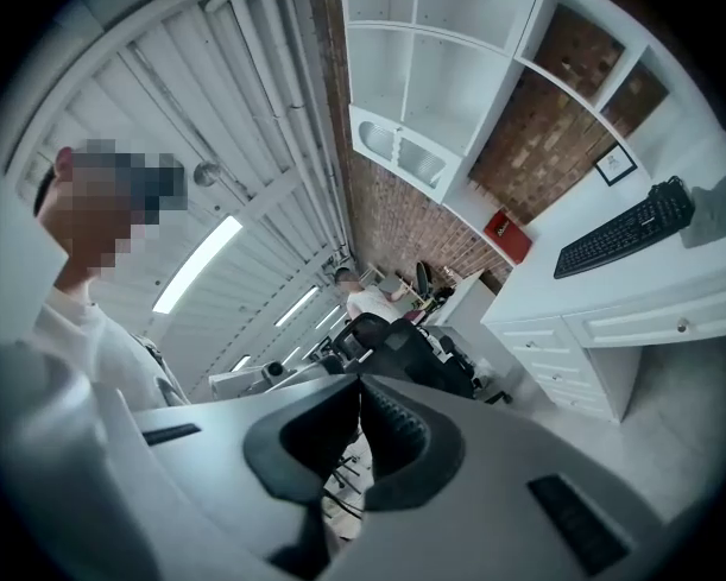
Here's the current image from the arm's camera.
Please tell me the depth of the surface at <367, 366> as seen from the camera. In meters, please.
The camera is 0.857 m from the surface at <367, 366>.
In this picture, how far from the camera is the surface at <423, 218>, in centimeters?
I'd say 151.4 cm.
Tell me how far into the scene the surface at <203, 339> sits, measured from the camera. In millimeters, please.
Estimated at 2482 mm.
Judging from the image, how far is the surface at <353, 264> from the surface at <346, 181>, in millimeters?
Roughly 2630 mm in a straight line.
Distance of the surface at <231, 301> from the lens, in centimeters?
I'd say 254.3 cm.
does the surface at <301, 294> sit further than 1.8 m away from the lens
Yep.
